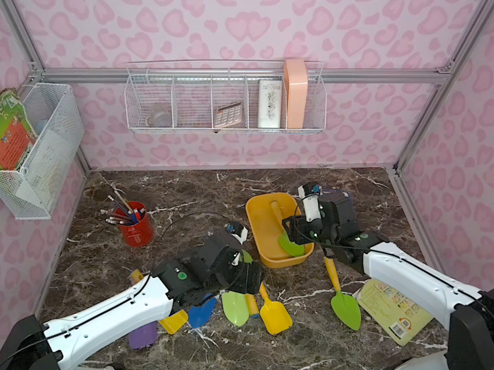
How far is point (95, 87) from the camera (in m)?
1.03
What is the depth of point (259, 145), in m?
1.20
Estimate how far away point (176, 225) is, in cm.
107.6
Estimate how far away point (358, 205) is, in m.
1.12
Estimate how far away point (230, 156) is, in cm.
124.7
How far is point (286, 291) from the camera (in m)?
0.93
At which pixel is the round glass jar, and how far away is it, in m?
(159, 119), 0.944 m
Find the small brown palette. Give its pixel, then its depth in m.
(229, 115), 0.961 m
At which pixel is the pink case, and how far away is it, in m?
(295, 69), 0.839 m
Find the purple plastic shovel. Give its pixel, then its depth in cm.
(148, 334), 84.6 cm
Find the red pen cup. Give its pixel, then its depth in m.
(138, 234), 0.965 m
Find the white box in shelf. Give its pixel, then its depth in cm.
(269, 90), 93.6 cm
